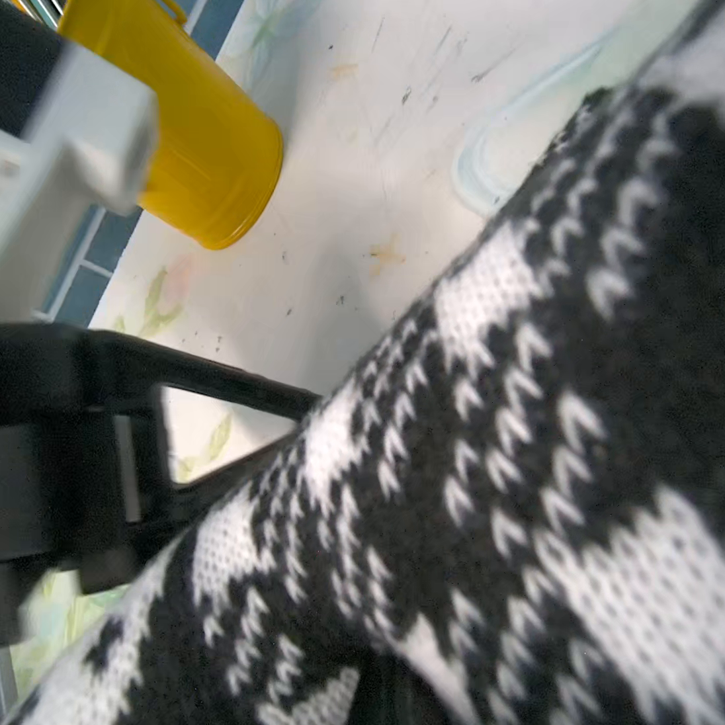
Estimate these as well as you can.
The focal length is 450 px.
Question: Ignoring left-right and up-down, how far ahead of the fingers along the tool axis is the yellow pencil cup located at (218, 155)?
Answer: 22 centimeters in the pointing direction.

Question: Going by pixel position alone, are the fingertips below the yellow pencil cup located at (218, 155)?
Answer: Yes.

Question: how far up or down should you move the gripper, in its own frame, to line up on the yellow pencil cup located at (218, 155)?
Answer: Shift 9 centimeters up.

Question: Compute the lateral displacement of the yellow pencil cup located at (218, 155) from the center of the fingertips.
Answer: From here, 9 centimeters to the left.

